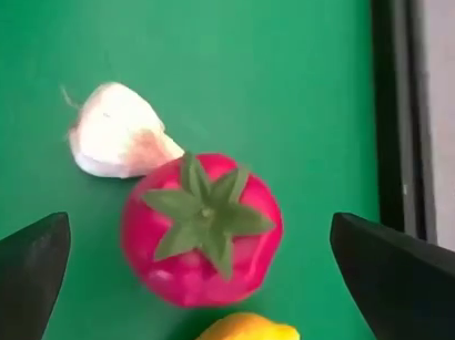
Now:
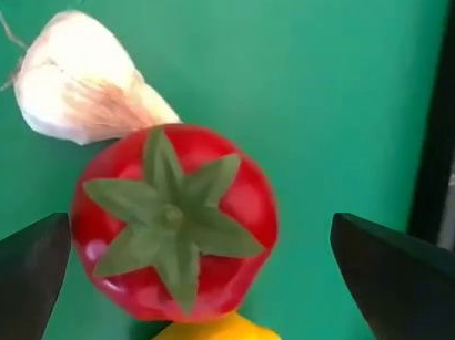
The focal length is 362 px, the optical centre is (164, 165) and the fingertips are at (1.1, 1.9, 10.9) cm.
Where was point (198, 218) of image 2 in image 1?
[225, 213]
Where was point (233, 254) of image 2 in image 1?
[254, 232]
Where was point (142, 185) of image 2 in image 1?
[182, 192]
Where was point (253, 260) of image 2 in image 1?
[269, 236]
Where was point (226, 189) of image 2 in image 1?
[242, 190]
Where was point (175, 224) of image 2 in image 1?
[209, 219]
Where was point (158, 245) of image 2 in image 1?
[198, 235]
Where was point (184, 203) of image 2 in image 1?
[214, 203]
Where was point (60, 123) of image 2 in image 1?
[111, 160]
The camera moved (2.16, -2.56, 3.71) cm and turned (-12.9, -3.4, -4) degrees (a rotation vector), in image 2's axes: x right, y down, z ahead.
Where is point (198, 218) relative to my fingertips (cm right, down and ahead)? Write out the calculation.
Match in image 1: (225, 213)
Lens distortion: small
With the camera's turn undone = (225, 213) rotated by (12.9, 3.4, 4) degrees = (246, 136)
Parallax in y = 136 - 218 = -82 px
Pixels from centre = 136 - 165 = -29 px
Depth = (focal length × move down - pixels from centre × move ahead) / parallax = (362 × (-2.56) - (-29) × 3.71) / (-82) = (-926.72 - (-107.59)) / (-82) = -819.13 / (-82) = 10.0 cm
Right of the camera = (x - centre x) × depth / focal length = (198 - 164) × 10.0 / 362 = 0.9 cm
Down from the camera = (y - centre y) × depth / focal length = (218 - 165) × 10.0 / 362 = 1.5 cm
Offset = (right, down, depth) - fingertips = (0.9, 1.5, 10.0) - (1.1, 1.9, 10.9) = (-0.2, -0.4, -0.9) cm
Between the fingers? yes
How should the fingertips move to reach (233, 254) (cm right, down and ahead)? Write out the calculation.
Match in image 1: (254, 232)
Lens distortion: small
With the camera's turn undone = (254, 232) rotated by (12.9, 3.4, 4) degrees = (273, 157)
Parallax in y = 157 - 254 = -97 px
Pixels from centre = 157 - 165 = -8 px
Depth = (focal length × move down - pixels from centre × move ahead) / parallax = (362 × (-2.56) - (-8) × 3.71) / (-97) = (-926.72 - (-29.68)) / (-97) = -897.04 / (-97) = 9.2 cm
Right of the camera = (x - centre x) × depth / focal length = (233 - 164) × 9.2 / 362 = 1.8 cm
Down from the camera = (y - centre y) × depth / focal length = (254 - 165) × 9.2 / 362 = 2.3 cm
Offset = (right, down, depth) - fingertips = (1.8, 2.3, 9.2) - (1.1, 1.9, 10.9) = (0.7, 0.4, -1.7) cm
Between the fingers? yes
